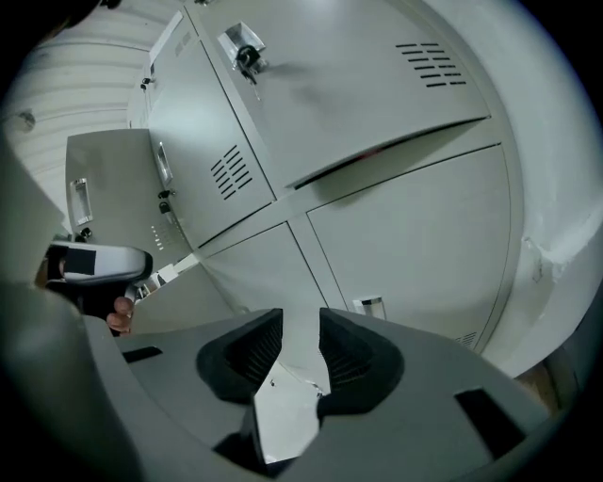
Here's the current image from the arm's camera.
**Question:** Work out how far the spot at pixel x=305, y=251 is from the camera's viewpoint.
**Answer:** 194 millimeters.

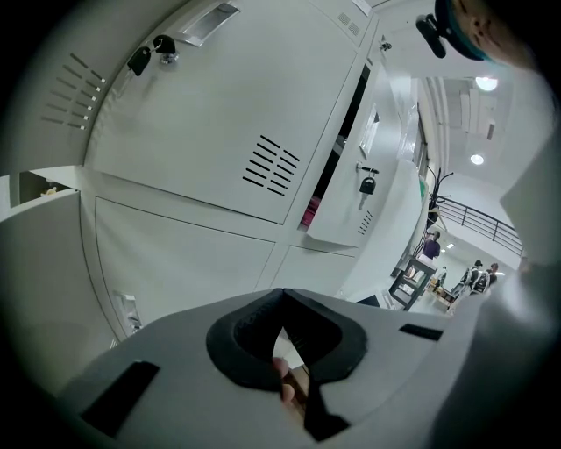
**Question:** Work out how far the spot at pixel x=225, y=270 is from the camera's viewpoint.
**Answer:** 187 millimeters.

